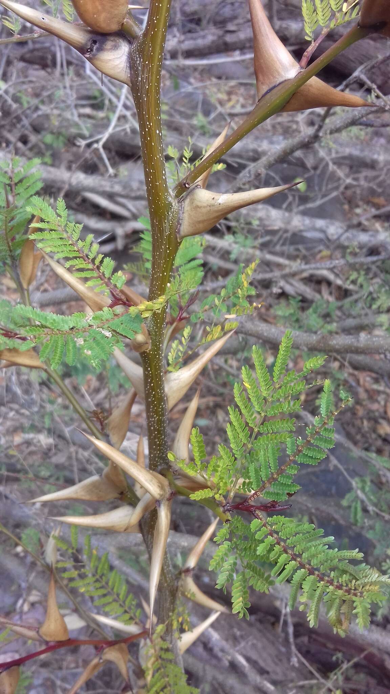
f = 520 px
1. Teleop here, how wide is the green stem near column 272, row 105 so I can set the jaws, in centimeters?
Looks like 0.6cm.
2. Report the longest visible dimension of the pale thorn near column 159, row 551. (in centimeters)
around 4.4cm
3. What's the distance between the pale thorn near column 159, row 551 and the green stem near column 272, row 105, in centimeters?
I'd say 14.0cm.
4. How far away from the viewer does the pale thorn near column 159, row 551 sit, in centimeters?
The depth is 17.2cm.
